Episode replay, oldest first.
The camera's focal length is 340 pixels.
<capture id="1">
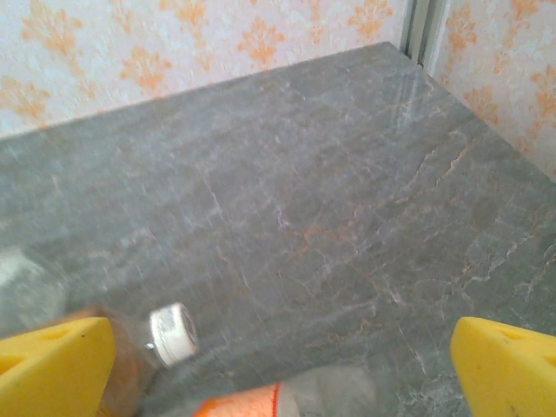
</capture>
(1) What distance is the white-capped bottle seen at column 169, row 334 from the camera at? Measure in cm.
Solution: ~18.0 centimeters
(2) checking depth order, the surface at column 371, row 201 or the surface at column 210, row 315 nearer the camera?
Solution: the surface at column 210, row 315
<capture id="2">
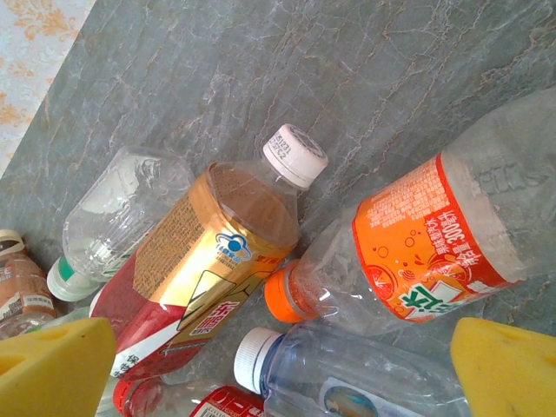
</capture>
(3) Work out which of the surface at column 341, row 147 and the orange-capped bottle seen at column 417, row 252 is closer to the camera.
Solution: the orange-capped bottle seen at column 417, row 252
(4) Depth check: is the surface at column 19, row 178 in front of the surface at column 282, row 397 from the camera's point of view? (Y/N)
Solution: N
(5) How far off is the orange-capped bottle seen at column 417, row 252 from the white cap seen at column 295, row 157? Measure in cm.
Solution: ~6.8 centimeters
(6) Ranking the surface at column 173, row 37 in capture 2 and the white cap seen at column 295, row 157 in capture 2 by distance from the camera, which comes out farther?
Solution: the surface at column 173, row 37 in capture 2
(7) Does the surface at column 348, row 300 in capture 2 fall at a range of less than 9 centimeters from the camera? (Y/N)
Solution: N
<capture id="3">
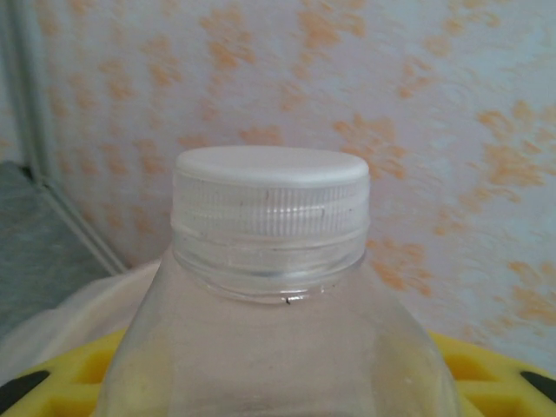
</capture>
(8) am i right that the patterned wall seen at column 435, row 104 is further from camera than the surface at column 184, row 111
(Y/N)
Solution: N
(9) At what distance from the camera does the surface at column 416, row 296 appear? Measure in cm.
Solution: ~25.7 centimeters
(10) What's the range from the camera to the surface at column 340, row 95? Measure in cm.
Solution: ~22.7 centimeters
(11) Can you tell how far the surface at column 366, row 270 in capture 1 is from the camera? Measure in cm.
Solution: ~24.4 centimeters
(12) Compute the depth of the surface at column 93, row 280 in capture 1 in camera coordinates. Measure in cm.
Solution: ~26.3 centimeters
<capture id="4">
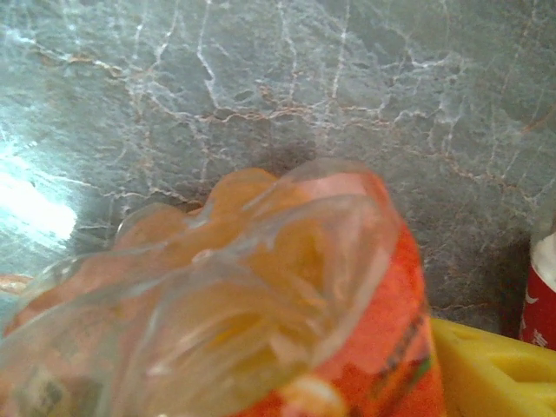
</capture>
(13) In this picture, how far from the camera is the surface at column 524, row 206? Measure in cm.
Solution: ~9.8 centimeters
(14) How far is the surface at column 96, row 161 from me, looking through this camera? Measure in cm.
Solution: ~7.7 centimeters
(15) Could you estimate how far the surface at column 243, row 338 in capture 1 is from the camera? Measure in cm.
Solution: ~22.2 centimeters
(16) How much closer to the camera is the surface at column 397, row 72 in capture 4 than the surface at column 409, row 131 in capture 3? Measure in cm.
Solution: 12.9 centimeters
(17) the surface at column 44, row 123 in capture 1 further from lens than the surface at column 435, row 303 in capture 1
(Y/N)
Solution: Y
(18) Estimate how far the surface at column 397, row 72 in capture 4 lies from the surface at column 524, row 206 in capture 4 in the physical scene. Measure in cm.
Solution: ~5.6 centimeters
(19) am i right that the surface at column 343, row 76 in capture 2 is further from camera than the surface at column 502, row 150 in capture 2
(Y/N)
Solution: Y
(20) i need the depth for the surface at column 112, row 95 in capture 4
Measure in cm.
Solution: ~7.3 centimeters
